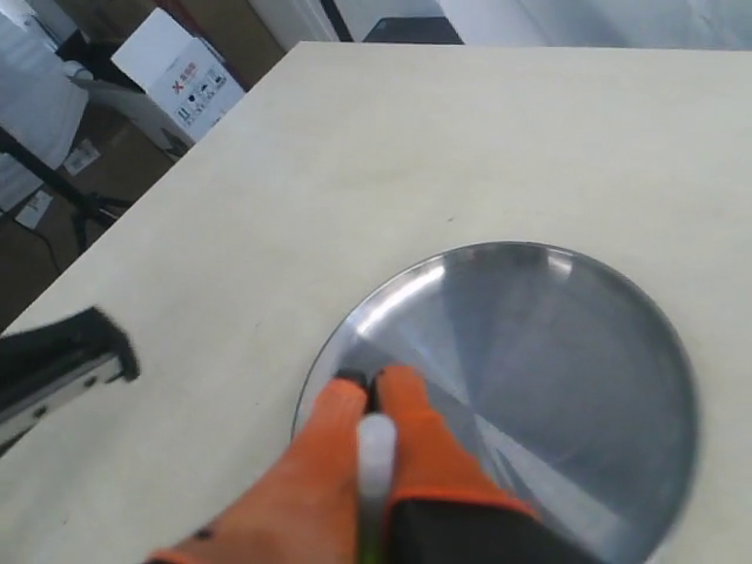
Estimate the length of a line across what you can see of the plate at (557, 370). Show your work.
Physical size: about 24.2 cm
Edges: (355, 307), (696, 451)
Apparent size = sqrt((696 - 355)^2 + (451 - 307)^2) = 370 px
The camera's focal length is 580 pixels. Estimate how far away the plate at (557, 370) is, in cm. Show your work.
Distance = focal length * physical size / apparent size = 580 * 24.2 / 370 = 37.9 cm
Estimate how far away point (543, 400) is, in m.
0.35
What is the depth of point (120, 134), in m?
1.97
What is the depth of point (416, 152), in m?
0.58
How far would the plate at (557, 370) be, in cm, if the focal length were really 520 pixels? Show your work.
Distance = focal length * physical size / apparent size = 520 * 24.2 / 370 = 34.0 cm
